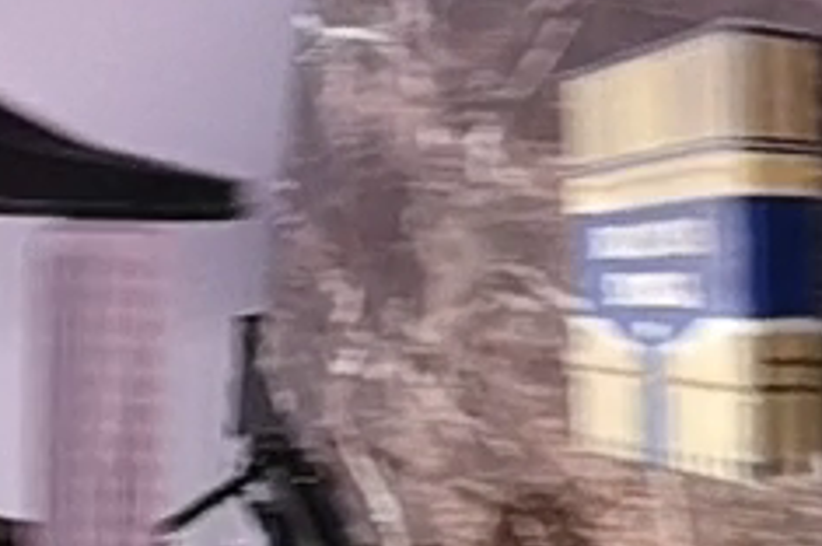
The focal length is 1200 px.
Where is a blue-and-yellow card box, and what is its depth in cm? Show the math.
Position in the image: (701, 176)
Edge pixels: (693, 33), (704, 474)
Size in pixels = √((704 - 693)² + (474 - 33)²) = 441 px
Actual size ≈ 9.0 cm
Depth = focal length × actual size / size in pixels = 1200 × 9.0 / 441 = 24.5 cm
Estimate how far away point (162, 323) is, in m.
0.151
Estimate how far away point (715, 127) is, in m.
0.233
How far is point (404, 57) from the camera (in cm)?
43.9
